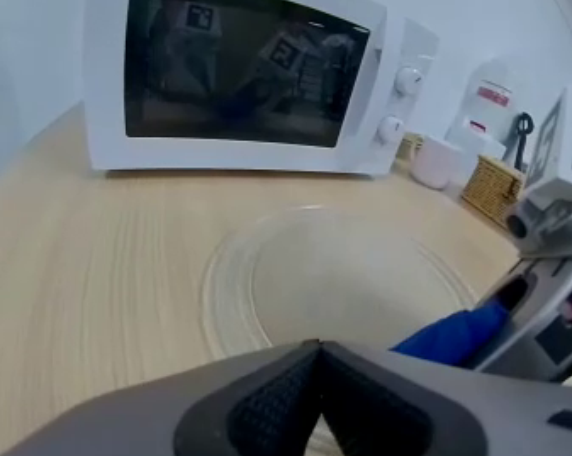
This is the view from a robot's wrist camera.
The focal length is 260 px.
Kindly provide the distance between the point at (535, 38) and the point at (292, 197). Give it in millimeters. The distance is about 2290 mm.
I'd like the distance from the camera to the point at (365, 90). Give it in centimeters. It's 30.5 cm away.
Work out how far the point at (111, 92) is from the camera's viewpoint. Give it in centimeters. Close to 22.4 cm.
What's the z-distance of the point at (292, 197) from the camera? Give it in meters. Close to 0.328 m.
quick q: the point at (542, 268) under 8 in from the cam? yes
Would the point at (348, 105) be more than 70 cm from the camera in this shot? no
